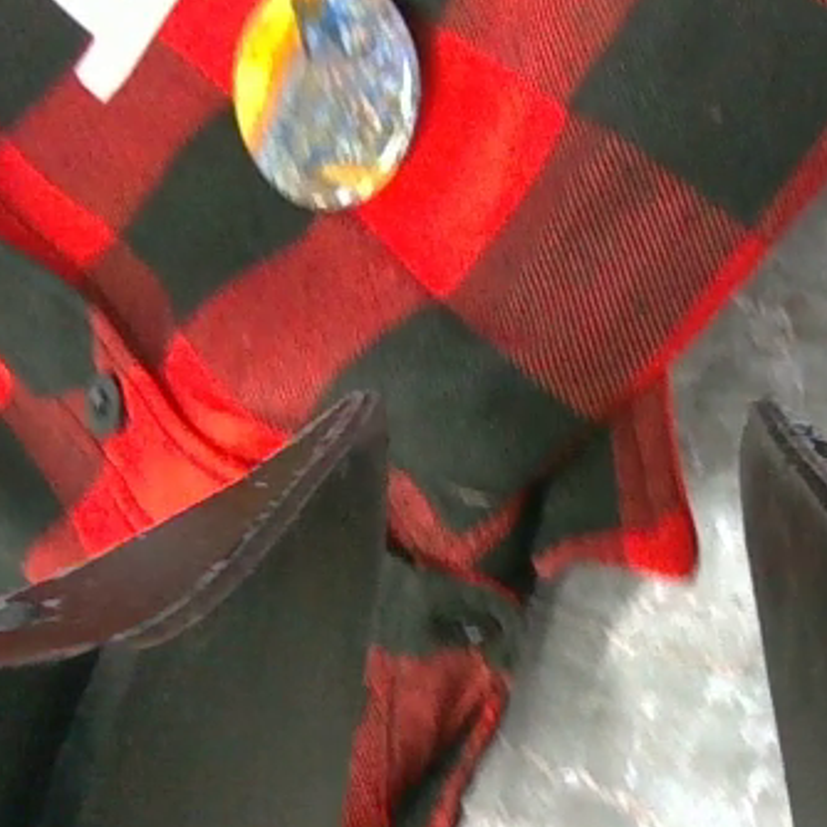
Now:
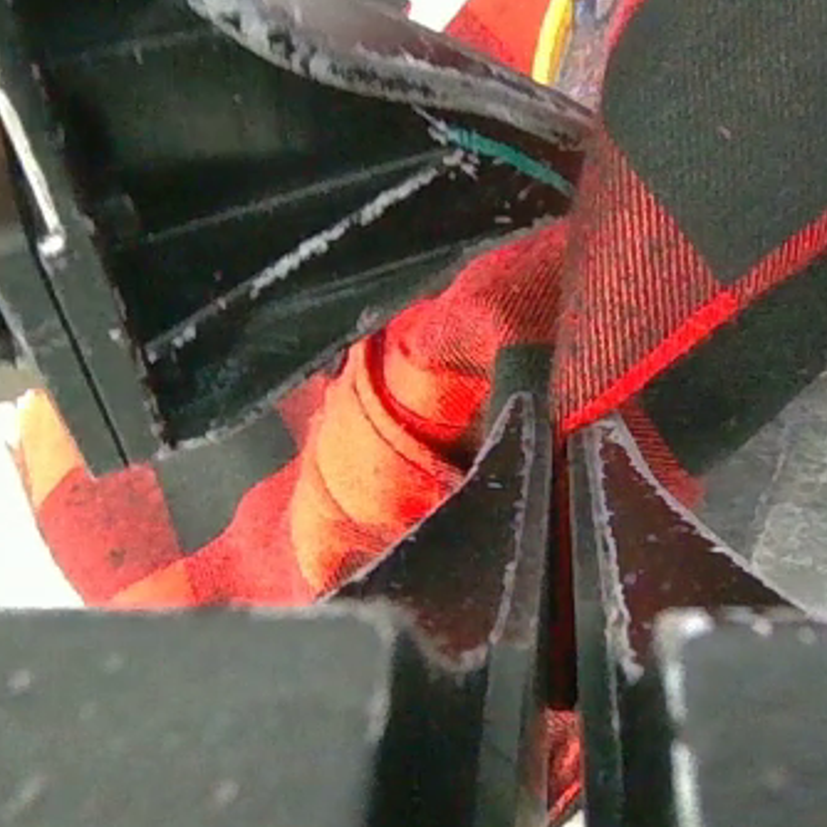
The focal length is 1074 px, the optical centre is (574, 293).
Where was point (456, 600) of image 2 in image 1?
on the gripper
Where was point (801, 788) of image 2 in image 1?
on the gripper
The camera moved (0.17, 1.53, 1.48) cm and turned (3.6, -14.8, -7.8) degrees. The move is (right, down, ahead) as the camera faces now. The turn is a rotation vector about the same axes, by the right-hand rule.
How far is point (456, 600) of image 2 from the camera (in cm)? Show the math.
In image 1: it moves with the camera, so can't triangulate
Estimated depth ≈ 7.8 cm
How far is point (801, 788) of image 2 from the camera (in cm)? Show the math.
In image 1: it moves with the camera, so can't triangulate
Estimated depth ≈ 3.1 cm
